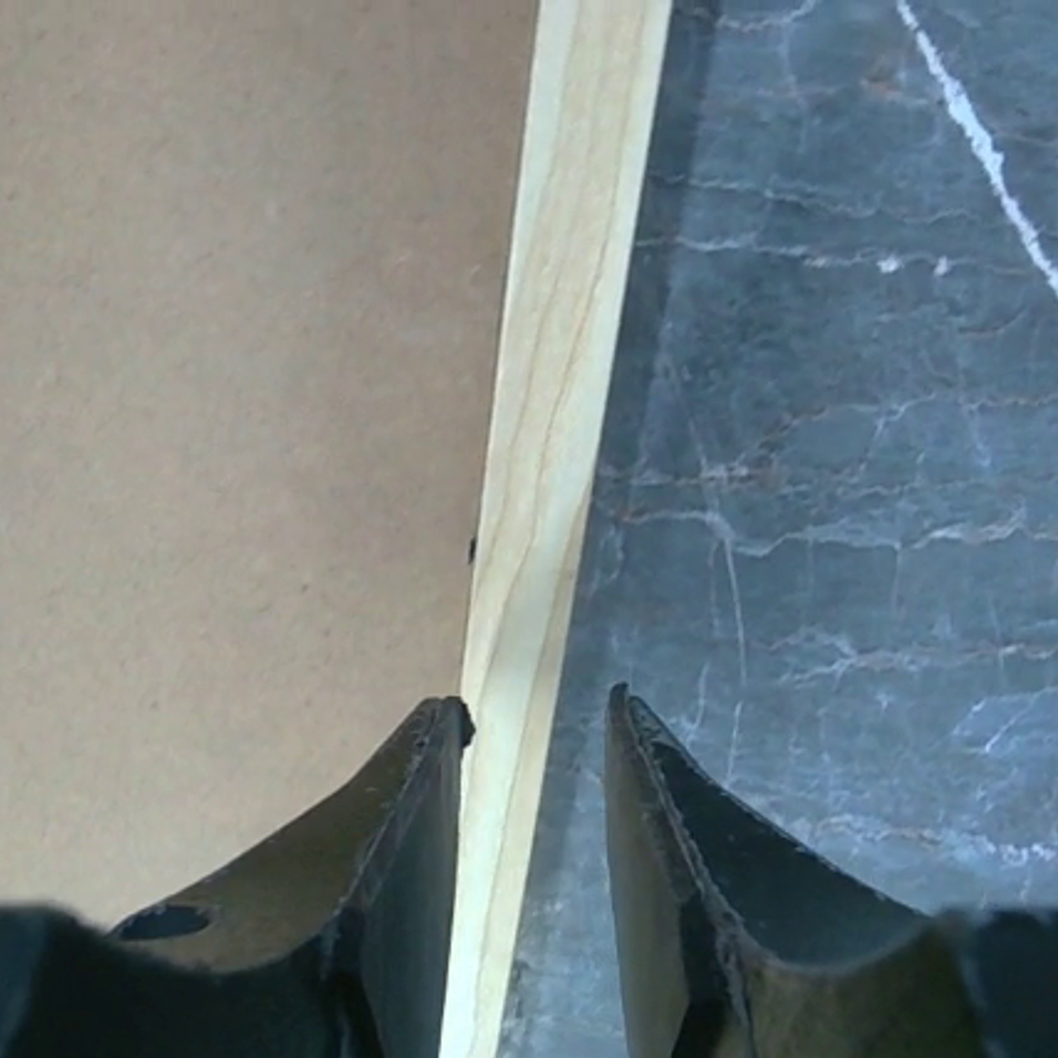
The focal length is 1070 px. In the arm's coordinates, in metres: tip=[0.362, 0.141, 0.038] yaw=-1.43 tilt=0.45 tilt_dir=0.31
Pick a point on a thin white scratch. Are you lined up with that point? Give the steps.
Thin white scratch: at (945, 80)
Spot straight below the gripper: (543, 646)
Gap right in the picture ~ 0.052 m
Gap up in the picture ~ 0.081 m
Picture right, in the arm's axes = (cos(yaw), sin(yaw)) = (cos(-1.43), sin(-1.43)) = (0.140, -0.990)
Picture up, in the arm's axes = (-sin(yaw), cos(yaw)) = (0.990, 0.140)
Move = gap right * picture right + gap up * picture up = 0.052 * (0.140, -0.990) + 0.081 * (0.990, 0.140) = (0.087, -0.040) m
Target = tip + move = (0.362, 0.141) + (0.087, -0.040) = (0.449, 0.101) m
Length of the move = sqrt(0.087**2 + (-0.040)**2) = 0.096 m
Lined up (within 0.02 m)? 0.096 >= 0.02, so no
